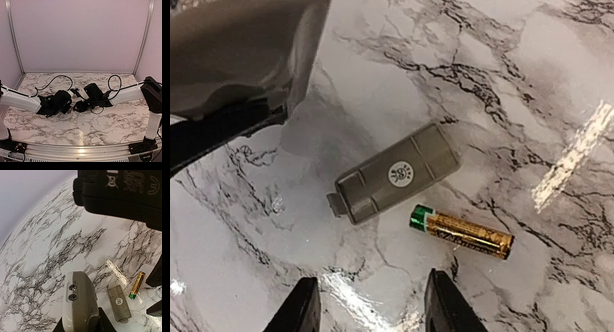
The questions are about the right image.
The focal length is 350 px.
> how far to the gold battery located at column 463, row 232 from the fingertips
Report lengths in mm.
48 mm
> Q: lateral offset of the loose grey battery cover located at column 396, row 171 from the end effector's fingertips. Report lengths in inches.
0.5 in to the right
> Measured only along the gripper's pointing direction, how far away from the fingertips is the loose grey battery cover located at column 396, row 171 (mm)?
61 mm
